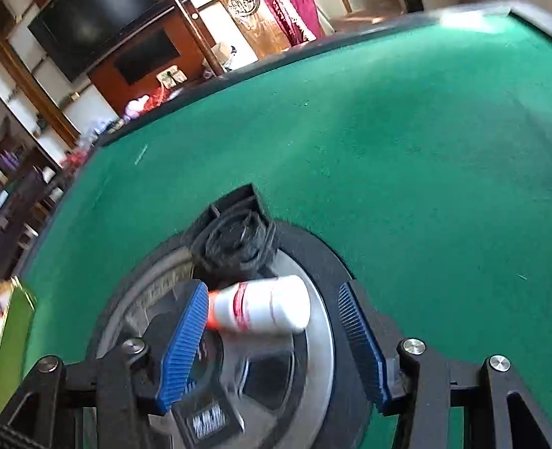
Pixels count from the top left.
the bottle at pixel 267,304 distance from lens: 147 mm
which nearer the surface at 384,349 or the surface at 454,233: the surface at 384,349
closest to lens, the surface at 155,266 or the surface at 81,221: the surface at 155,266
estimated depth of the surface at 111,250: 292 mm
